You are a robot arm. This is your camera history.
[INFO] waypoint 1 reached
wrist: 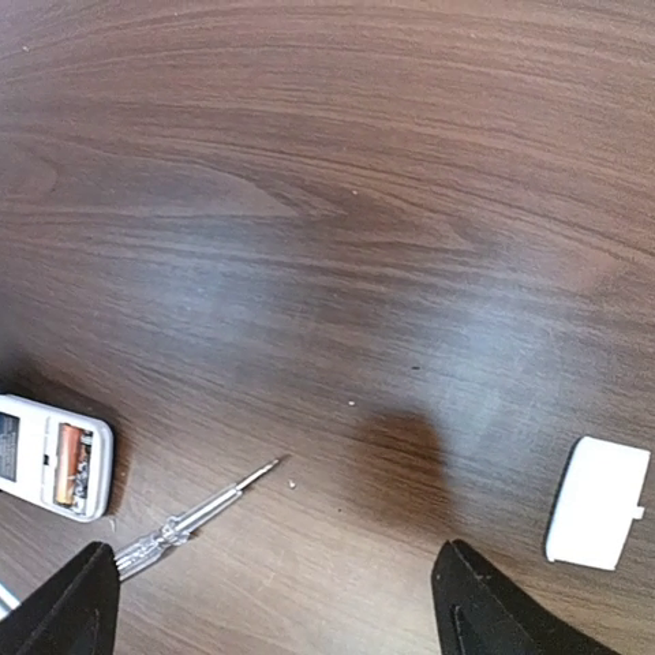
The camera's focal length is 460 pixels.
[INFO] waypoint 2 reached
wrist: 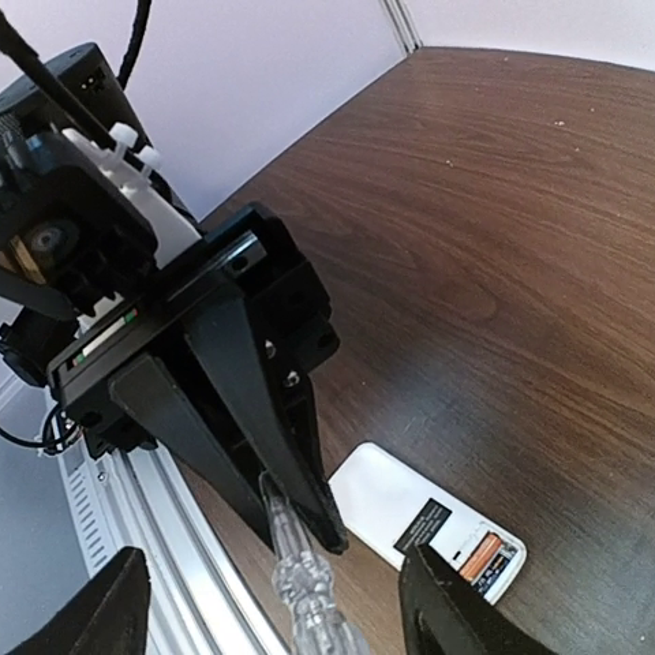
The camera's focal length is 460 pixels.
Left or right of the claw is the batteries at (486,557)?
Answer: Right
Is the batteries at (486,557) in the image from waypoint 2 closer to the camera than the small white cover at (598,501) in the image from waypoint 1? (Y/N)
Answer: N
